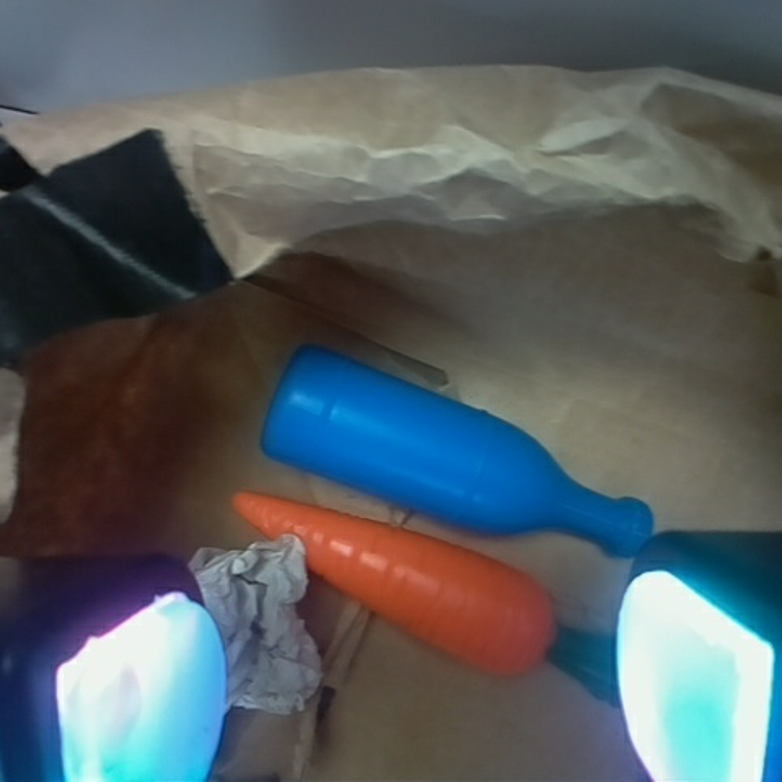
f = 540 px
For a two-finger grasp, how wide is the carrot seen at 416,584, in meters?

My estimate is 0.026 m.

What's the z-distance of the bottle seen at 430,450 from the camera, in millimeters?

Somewhere near 140 mm.

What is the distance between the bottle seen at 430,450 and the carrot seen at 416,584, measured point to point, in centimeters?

Somewhere around 3.8 cm.

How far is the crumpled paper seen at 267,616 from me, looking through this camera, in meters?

It's about 0.132 m away.

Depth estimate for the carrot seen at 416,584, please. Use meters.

I'd estimate 0.146 m.

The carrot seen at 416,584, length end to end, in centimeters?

It measures roughly 9.6 cm.

